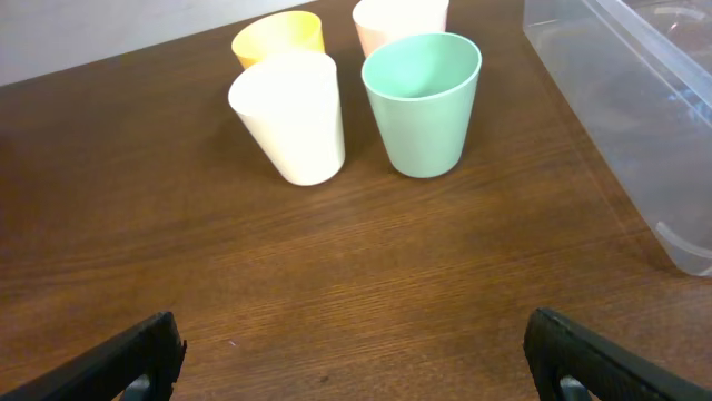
Which of the white cup at pixel (x=283, y=96) and the yellow cup at pixel (x=287, y=31) is the more distant one from the gripper's fingertips?
a) the white cup
b) the yellow cup

b)

In the picture, would the white cup at pixel (x=283, y=96) be moved right or left to get to the green cup at pixel (x=421, y=71)?
a) right
b) left

a)

